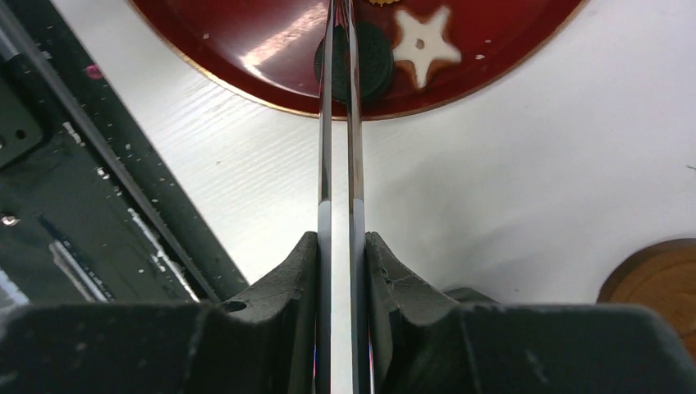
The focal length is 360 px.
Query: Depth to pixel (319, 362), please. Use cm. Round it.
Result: approximately 11 cm
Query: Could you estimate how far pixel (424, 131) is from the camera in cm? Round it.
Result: approximately 23 cm
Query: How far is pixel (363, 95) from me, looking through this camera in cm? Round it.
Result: approximately 19 cm
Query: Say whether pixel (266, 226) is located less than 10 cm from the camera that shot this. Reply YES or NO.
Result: NO
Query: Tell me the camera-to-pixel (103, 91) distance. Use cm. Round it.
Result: approximately 24 cm
